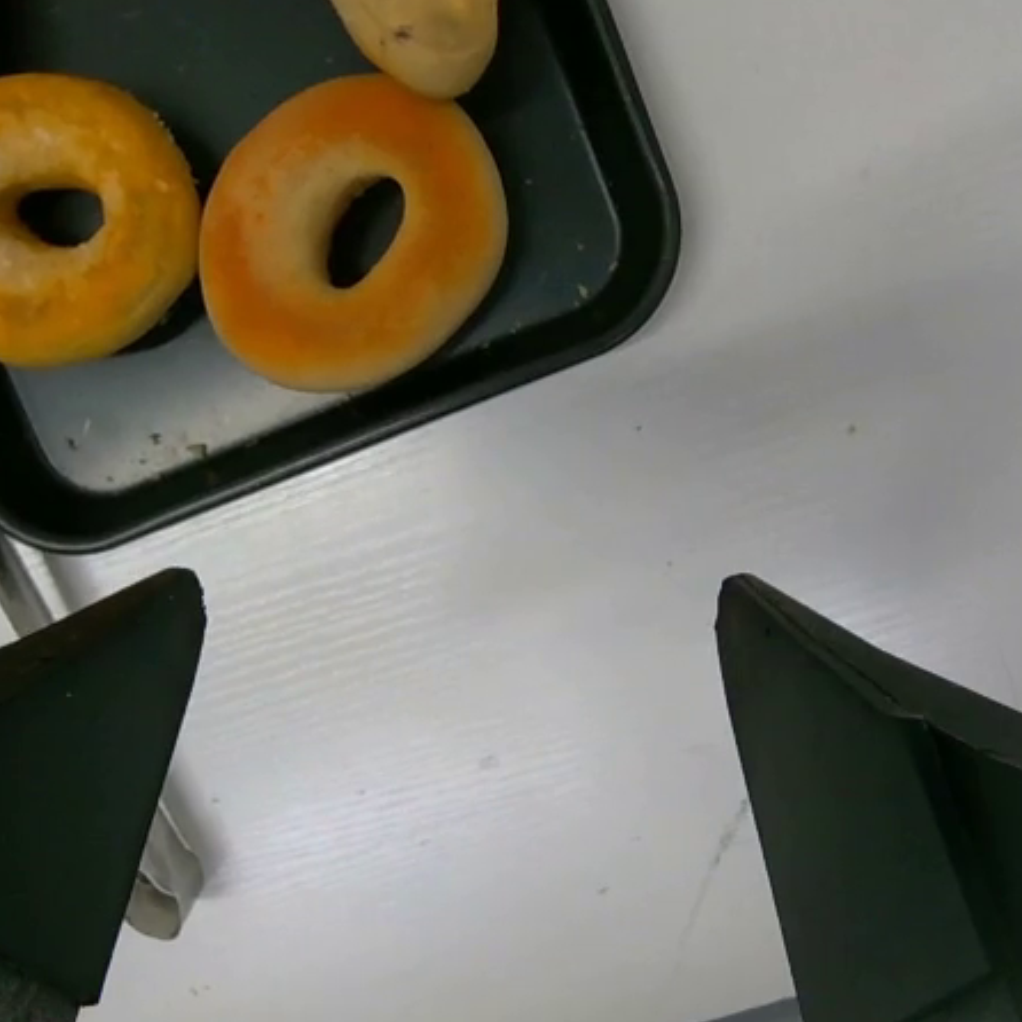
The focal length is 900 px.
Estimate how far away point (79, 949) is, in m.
0.109
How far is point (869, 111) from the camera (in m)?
0.277
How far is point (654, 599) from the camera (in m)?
0.301
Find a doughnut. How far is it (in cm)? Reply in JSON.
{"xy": [35, 303], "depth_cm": 26.1}
